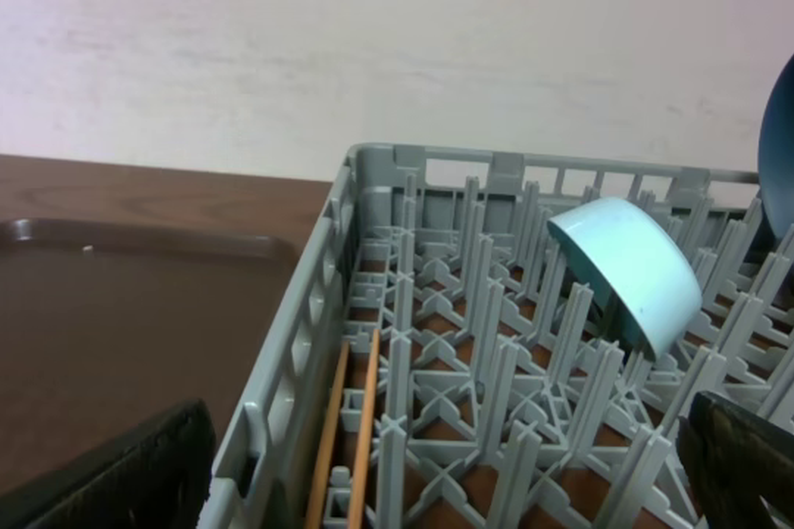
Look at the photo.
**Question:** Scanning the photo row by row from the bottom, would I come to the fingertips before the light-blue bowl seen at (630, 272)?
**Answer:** Yes.

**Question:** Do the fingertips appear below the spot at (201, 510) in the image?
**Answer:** No.

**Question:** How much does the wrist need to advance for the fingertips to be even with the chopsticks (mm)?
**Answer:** About 138 millimeters.

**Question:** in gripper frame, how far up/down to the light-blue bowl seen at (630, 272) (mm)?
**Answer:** Down 47 millimeters.

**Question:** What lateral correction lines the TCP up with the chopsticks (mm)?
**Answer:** Left 43 millimeters.

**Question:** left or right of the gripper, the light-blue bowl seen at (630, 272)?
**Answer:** Right.

